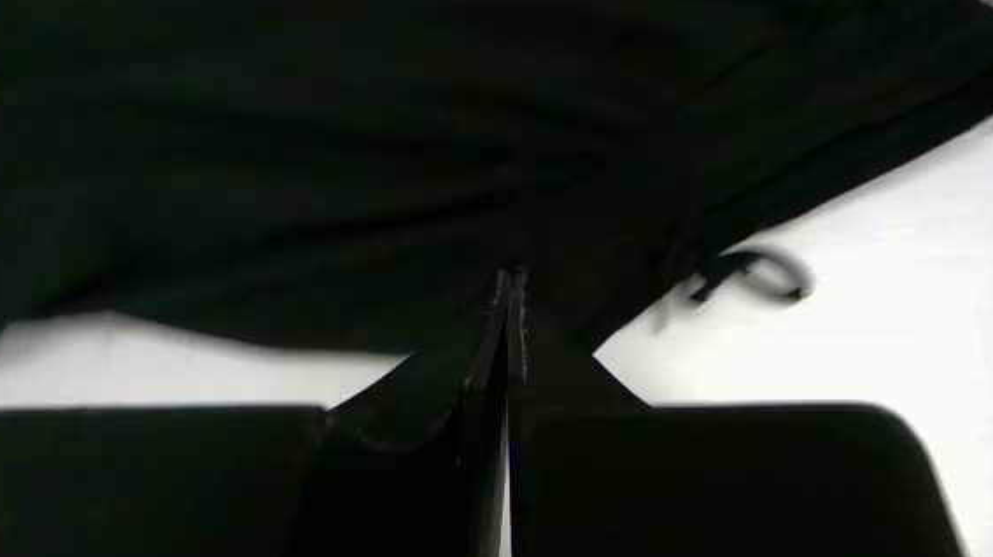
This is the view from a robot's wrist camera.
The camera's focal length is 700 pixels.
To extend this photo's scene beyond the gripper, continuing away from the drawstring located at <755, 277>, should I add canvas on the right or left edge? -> Left.
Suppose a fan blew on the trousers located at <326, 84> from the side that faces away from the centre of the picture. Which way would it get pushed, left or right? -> Right.
